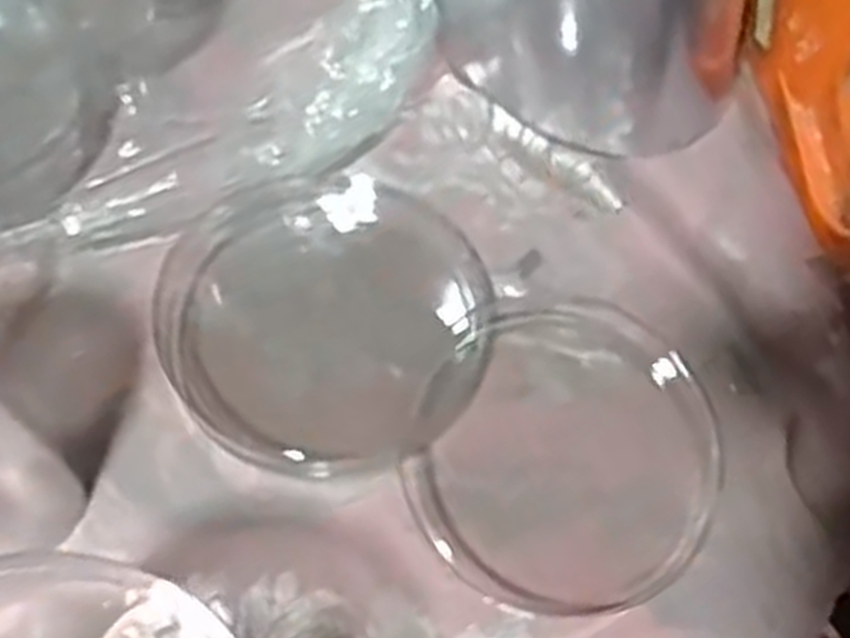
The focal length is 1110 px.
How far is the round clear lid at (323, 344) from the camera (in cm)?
45.8
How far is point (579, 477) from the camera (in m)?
0.45
